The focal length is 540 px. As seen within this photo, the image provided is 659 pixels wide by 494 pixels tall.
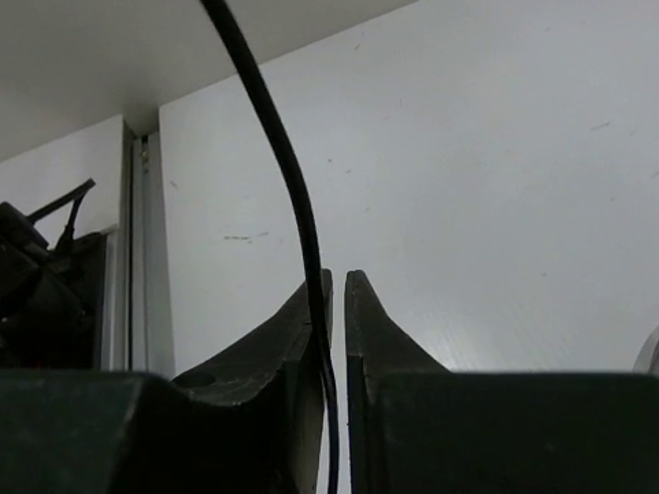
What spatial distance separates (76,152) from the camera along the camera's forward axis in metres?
0.604

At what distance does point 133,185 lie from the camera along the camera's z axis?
0.569 meters

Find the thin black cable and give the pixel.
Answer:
(274, 141)

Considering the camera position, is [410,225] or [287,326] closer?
[287,326]

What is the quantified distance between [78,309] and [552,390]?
0.446 meters

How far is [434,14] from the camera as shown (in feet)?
1.920

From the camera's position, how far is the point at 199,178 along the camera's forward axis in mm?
523

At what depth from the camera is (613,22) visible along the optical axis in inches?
19.16

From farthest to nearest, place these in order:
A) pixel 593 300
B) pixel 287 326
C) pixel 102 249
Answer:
pixel 102 249, pixel 593 300, pixel 287 326

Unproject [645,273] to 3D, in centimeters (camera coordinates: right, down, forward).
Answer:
(19.9, 1.7, 32.8)

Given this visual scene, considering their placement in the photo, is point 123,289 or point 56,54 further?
point 56,54

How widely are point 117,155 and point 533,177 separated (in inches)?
16.69

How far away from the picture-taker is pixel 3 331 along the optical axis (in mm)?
389

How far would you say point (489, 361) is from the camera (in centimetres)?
32.5

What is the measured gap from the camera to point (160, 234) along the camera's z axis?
19.61 inches

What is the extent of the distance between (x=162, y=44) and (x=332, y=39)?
190 mm

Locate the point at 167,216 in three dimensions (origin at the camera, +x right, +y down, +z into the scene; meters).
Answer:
(-0.148, -0.028, 0.503)

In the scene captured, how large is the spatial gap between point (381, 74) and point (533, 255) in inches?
10.70
